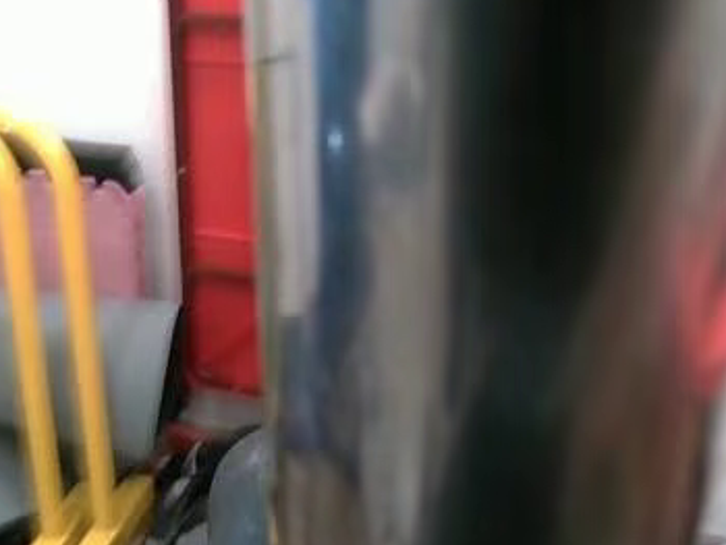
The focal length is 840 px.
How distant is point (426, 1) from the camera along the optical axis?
65 millimetres

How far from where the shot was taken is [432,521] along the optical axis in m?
0.074

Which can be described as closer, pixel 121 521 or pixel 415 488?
pixel 415 488

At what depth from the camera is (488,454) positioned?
0.072 m

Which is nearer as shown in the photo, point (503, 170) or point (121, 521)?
point (503, 170)

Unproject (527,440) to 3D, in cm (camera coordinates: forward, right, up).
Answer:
(7.2, 1.3, -1.4)

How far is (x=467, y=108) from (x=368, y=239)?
13 mm

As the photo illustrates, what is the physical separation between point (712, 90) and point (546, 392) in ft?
0.088

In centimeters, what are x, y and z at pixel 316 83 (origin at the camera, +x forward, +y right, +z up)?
(6.5, -0.4, 1.5)

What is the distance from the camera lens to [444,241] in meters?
0.069

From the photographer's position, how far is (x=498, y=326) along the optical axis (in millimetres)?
70

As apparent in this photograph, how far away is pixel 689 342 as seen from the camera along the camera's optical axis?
2.86 inches

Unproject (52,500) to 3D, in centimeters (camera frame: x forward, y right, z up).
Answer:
(125.7, -47.9, -35.2)

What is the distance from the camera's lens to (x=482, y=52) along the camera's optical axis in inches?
2.57

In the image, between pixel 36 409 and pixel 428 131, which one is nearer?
pixel 428 131

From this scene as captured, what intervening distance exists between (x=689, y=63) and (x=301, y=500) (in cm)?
5.1

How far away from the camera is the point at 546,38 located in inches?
2.55

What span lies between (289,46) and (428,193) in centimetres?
1.6

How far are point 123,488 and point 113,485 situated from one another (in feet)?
0.344

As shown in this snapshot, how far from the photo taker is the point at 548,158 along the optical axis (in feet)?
0.219
